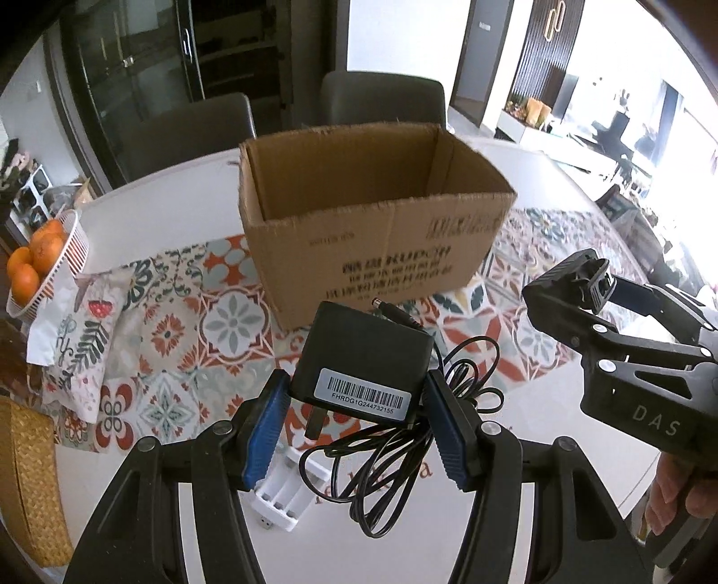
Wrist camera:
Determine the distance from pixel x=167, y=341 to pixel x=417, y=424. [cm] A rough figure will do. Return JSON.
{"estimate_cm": 31}
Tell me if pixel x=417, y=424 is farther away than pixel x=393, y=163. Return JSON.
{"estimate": false}
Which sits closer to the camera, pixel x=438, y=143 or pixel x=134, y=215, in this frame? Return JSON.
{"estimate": "pixel x=438, y=143"}
